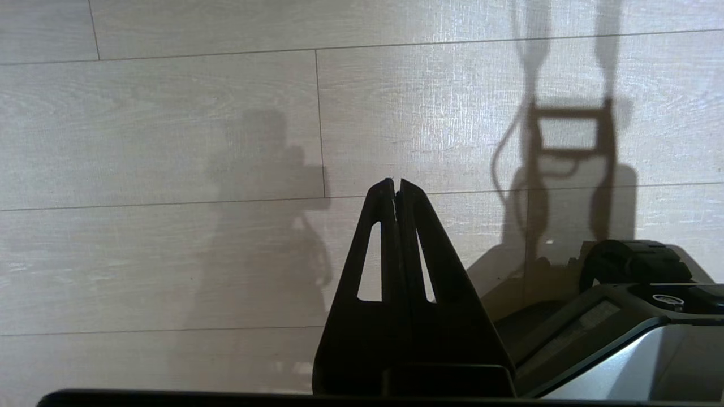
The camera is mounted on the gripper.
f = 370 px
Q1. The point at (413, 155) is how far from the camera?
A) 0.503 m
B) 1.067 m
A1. A

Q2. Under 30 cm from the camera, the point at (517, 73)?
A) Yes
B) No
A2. B

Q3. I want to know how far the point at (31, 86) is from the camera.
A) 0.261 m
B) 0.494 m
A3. B

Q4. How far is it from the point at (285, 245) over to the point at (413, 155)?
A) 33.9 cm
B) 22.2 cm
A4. B

